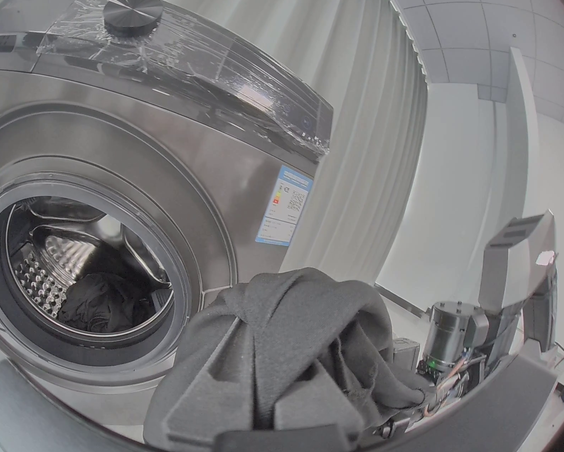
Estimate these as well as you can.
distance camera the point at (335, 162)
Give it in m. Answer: 0.951 m
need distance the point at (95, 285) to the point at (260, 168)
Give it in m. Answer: 0.478 m
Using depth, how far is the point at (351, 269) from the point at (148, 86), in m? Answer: 1.701 m
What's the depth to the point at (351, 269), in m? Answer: 1.567 m
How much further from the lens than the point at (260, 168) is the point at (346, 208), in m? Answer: 0.941 m
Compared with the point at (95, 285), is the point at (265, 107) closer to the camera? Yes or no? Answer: yes
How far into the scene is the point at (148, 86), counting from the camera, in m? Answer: 0.113 m
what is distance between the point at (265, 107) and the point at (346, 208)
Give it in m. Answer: 1.064 m
